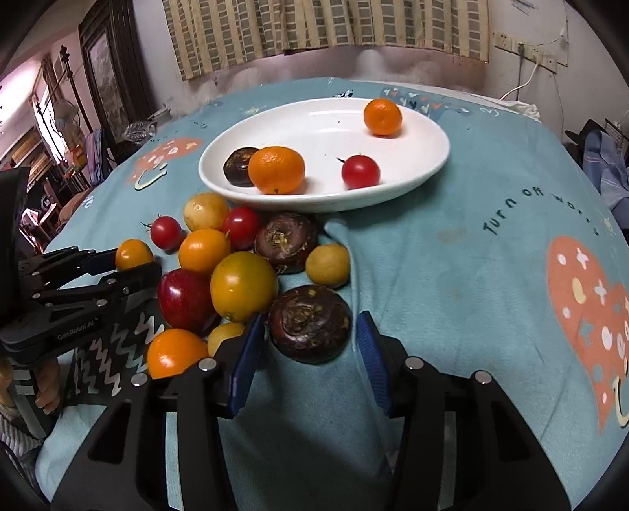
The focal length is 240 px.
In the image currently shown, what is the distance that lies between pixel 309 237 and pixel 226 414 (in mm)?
111

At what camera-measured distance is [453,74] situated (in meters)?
0.66

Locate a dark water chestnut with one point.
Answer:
[309,323]

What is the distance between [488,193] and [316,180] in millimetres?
155

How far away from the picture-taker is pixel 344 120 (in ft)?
0.97

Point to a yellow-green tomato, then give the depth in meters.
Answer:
(243, 285), 0.117 meters

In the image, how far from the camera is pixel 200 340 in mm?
109

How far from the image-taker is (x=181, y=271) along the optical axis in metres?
0.13

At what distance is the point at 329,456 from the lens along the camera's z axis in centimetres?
8.2

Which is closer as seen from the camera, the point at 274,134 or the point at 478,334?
the point at 478,334

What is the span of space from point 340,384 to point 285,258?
79mm

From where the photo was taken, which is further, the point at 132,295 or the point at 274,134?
the point at 274,134

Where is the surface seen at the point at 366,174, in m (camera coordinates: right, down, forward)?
(0.040, -0.061, 0.167)

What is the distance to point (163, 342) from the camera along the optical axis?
100 millimetres

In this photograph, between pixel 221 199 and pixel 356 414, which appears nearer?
pixel 356 414

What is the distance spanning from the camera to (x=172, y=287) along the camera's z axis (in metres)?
0.12

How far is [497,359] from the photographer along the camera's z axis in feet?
0.30

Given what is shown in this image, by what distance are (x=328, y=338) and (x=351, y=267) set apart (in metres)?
0.04

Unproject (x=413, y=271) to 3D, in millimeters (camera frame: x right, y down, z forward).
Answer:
(62, 8, 138)
